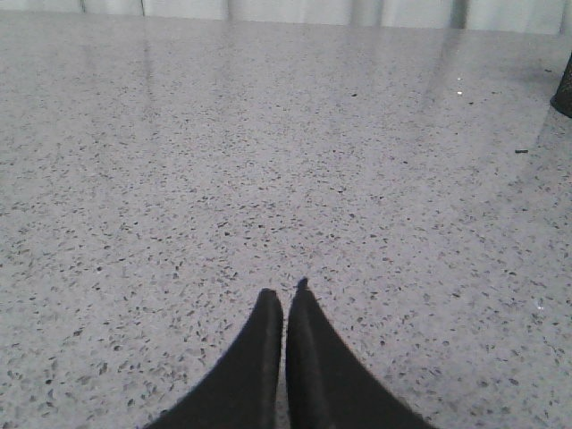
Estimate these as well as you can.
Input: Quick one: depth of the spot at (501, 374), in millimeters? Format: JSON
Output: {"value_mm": 159}
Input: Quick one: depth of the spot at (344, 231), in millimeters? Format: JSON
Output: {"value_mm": 222}
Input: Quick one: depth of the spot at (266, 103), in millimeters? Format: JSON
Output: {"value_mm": 354}
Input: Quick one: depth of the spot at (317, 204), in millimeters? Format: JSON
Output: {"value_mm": 240}
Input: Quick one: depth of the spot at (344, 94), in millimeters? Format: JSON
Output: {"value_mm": 381}
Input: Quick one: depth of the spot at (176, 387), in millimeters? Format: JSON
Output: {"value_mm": 148}
